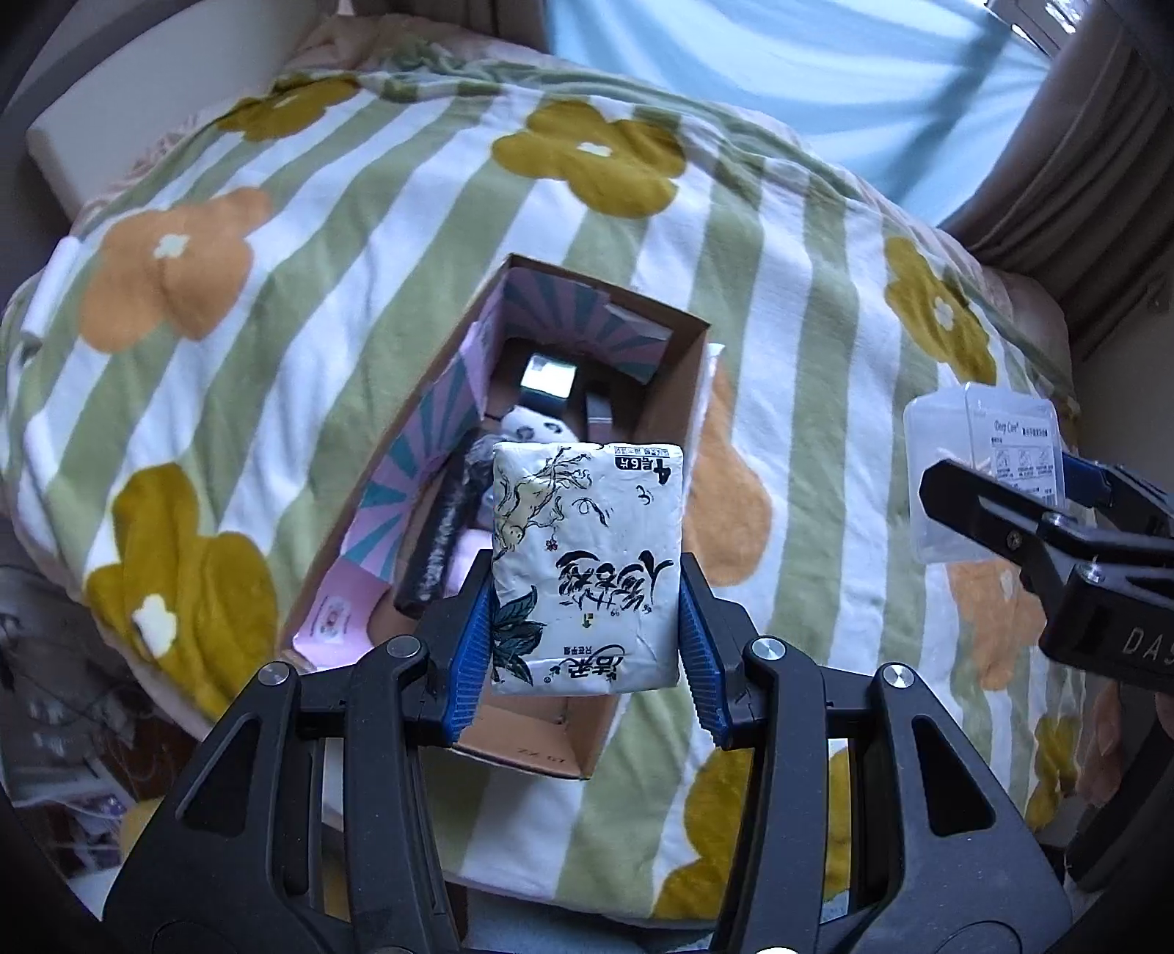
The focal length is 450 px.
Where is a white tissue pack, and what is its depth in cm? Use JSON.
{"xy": [585, 566], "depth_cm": 9.6}
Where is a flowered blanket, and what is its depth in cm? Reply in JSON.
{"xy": [368, 221], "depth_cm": 40.7}
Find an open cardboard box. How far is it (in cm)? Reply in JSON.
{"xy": [671, 397], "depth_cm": 32.9}
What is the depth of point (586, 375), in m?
0.397
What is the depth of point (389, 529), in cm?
27.6
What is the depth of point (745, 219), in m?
0.483
